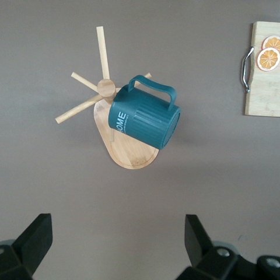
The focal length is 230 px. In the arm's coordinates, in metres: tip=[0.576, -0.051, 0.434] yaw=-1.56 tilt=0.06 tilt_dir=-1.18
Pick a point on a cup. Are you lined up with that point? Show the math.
Cup: pixel (144, 120)
Spot straight below the gripper: (120, 155)
Gap right in the picture ≈ 0.040 m
Gap up in the picture ≈ 0.084 m
Picture right, in the arm's axes = (cos(yaw), sin(yaw)) = (cos(-1.56), sin(-1.56)) = (0.011, -1.000)
Picture up, in the arm's axes = (-sin(yaw), cos(yaw)) = (1.000, 0.011)
Move = gap right × picture right + gap up × picture up = 0.040 × (0.011, -1.000) + 0.084 × (1.000, 0.011) = (0.084, -0.039) m
Target = tip + move = (0.576, -0.051) + (0.084, -0.039) = (0.660, -0.090) m
Distance to move = √(0.084² + (-0.039)²) = 0.093 m
Lined up (within 0.02 m)? 0.093 ≥ 0.02, so no
